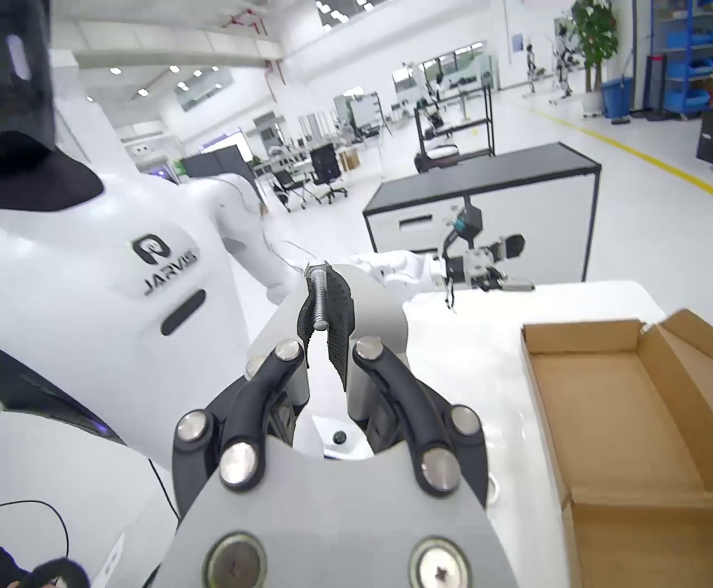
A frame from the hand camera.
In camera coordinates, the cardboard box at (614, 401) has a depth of 0.4 m.
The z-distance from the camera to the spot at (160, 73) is 4.9 m.
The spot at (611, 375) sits 0.5 m from the camera.
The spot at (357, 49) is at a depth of 4.7 m.
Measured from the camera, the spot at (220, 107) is 5.5 m away.
